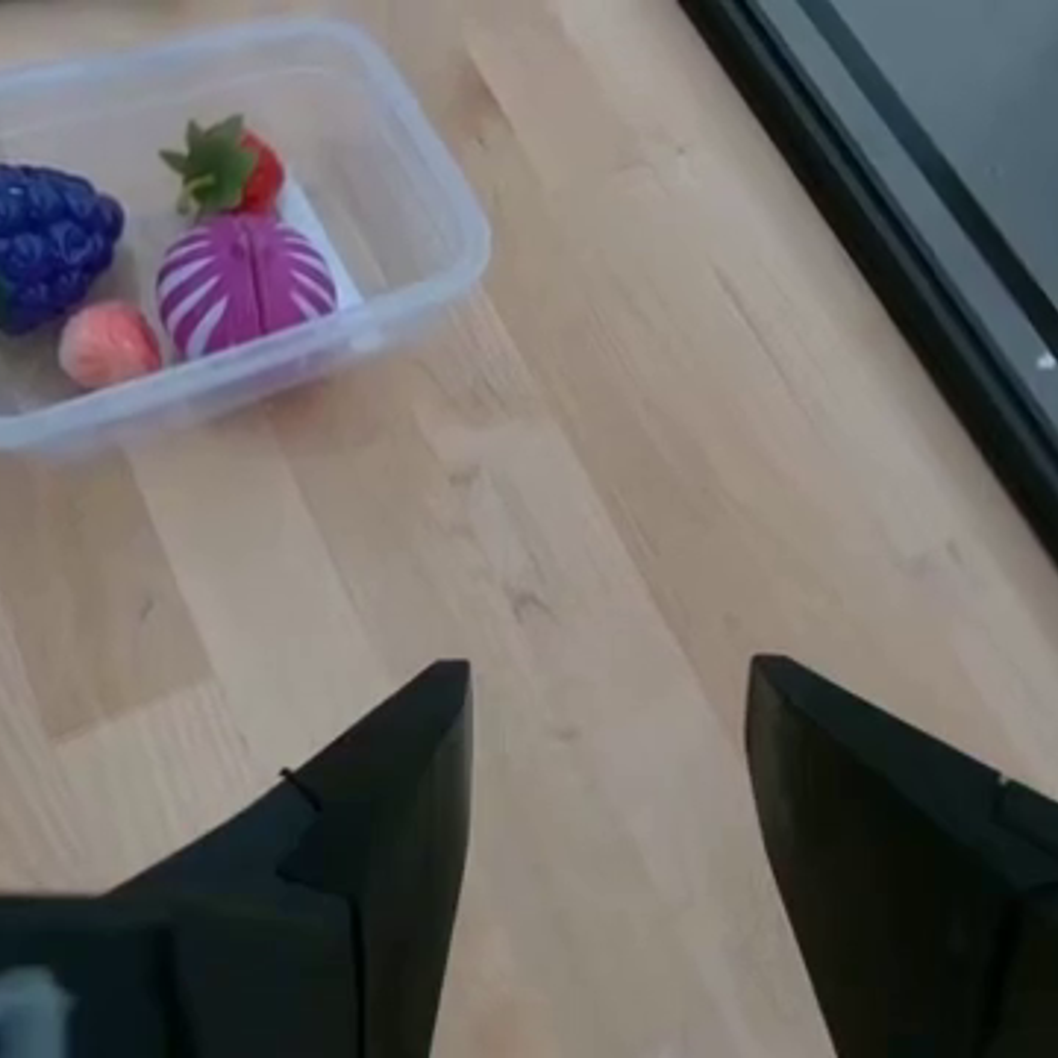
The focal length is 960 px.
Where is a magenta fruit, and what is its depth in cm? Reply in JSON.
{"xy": [248, 289], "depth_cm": 29.0}
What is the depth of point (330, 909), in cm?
5.6
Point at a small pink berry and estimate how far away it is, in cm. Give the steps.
Location: (107, 345)
Edge pixels: (60, 356), (151, 330)
Span in the image = sqrt((151 - 60)**2 + (356 - 330)**2) = 95 px
True span ~ 2.7 cm
Depth = focal length * true span / span in the image = 960 * 2.7 / 95 = 27.3 cm
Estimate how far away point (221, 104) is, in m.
0.32
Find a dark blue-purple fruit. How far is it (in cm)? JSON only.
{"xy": [19, 242], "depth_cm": 27.6}
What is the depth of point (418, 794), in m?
0.07
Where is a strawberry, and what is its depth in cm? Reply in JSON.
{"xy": [224, 163], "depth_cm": 31.9}
